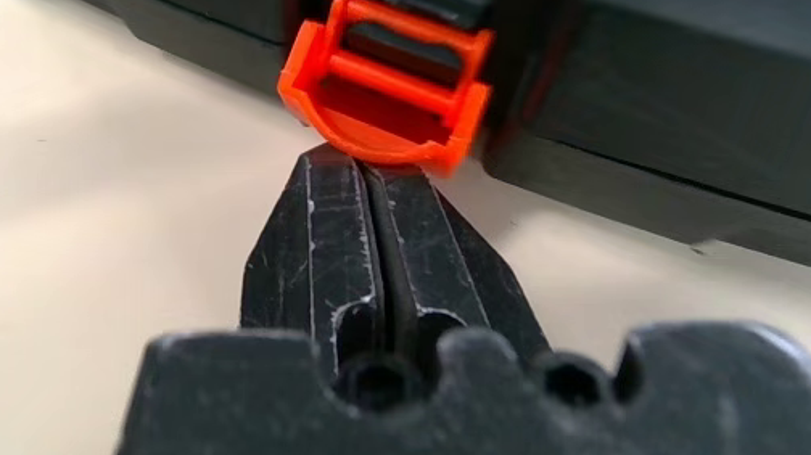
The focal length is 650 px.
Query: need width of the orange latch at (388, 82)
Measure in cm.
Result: 3.0 cm
